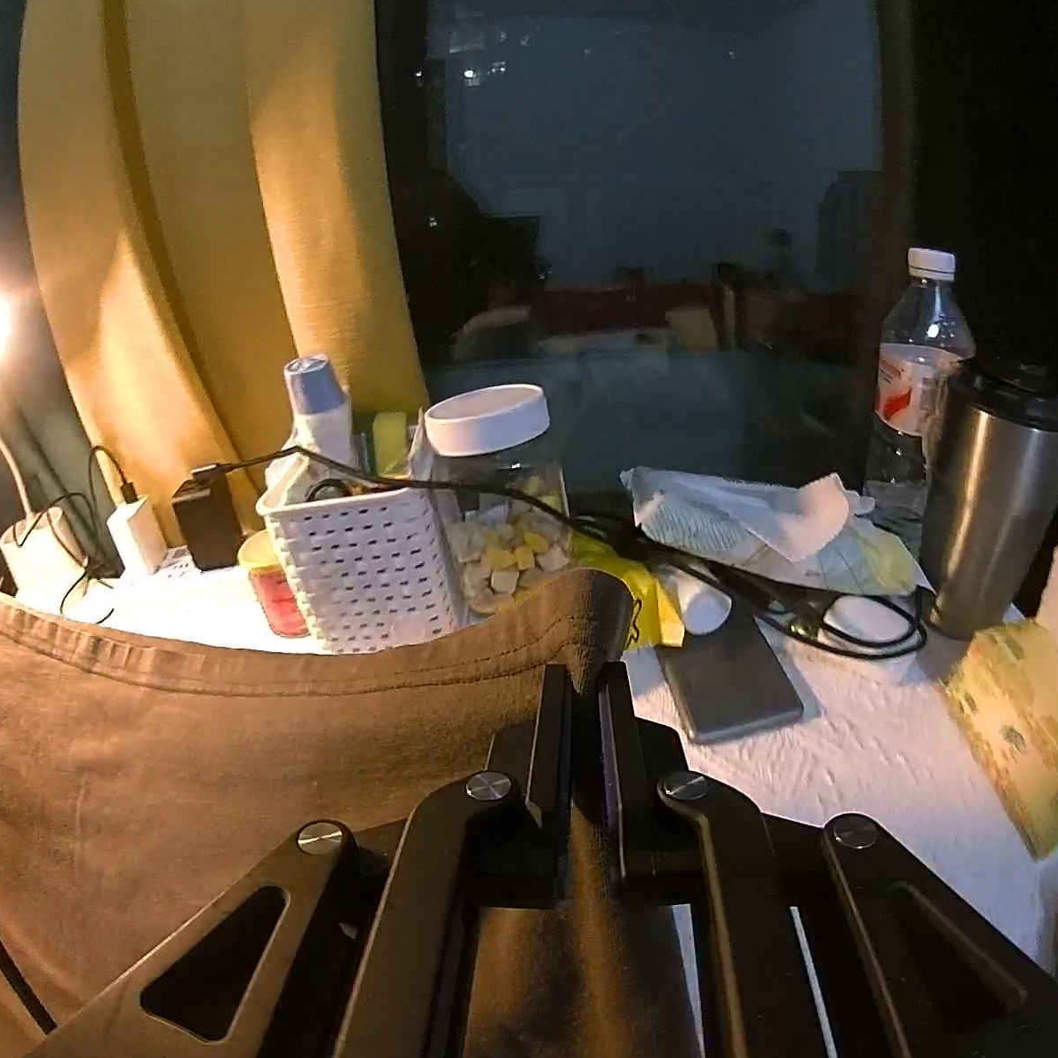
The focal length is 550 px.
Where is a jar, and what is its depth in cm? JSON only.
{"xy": [490, 436], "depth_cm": 26.2}
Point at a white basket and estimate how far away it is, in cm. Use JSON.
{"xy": [362, 560], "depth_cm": 27.6}
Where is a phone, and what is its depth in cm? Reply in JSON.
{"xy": [727, 681], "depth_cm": 28.1}
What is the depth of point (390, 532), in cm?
27.0
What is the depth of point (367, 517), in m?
0.264
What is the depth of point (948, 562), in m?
0.280
